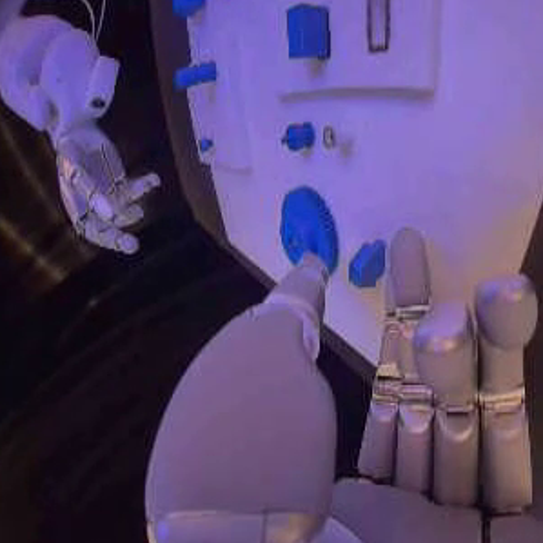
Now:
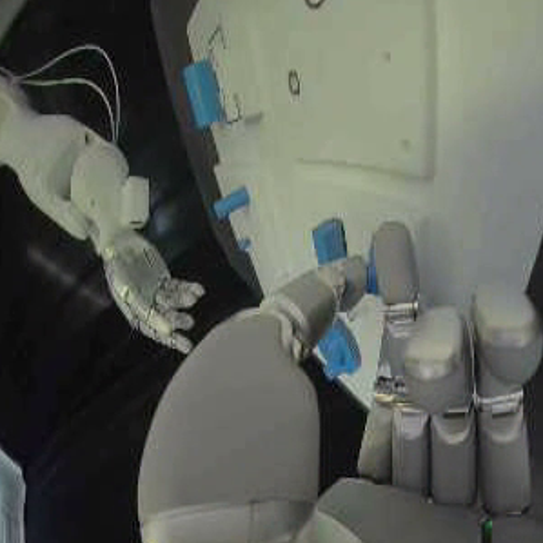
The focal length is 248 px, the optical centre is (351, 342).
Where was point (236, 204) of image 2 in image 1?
[202, 77]
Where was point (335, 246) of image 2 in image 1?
[313, 36]
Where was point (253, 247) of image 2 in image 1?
[214, 158]
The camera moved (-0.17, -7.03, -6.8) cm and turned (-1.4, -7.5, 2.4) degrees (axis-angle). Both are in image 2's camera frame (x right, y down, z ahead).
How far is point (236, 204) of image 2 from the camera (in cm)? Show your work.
In image 1: (202, 77)
Lens distortion: too large to triangulate
Estimated depth ≈ 22.8 cm
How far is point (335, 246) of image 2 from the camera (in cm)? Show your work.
In image 1: (313, 36)
Lens distortion: too large to triangulate
Estimated depth ≈ 15.0 cm
